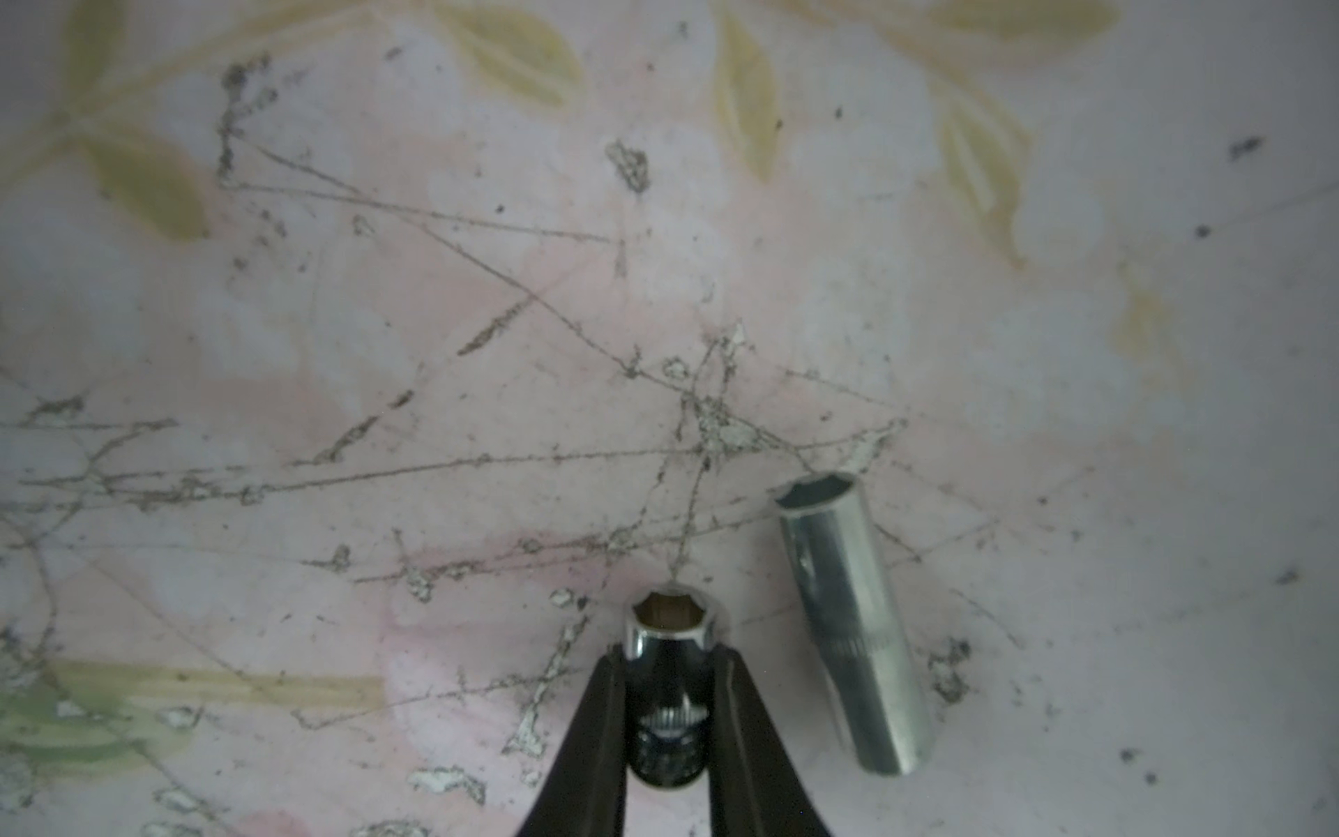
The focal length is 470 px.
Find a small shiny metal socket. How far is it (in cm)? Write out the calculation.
Pixel: (653, 617)
Edges: (627, 683), (712, 687)
Size in the image = √((712 - 627)² + (687 - 683)²) = 85 px
True size ≈ 1.5 cm
Distance = focal length × true size / size in the image = 470 × 1.5 / 85 = 8.3 cm
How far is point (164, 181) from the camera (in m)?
0.094
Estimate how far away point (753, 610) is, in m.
0.096
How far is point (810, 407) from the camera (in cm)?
9.0
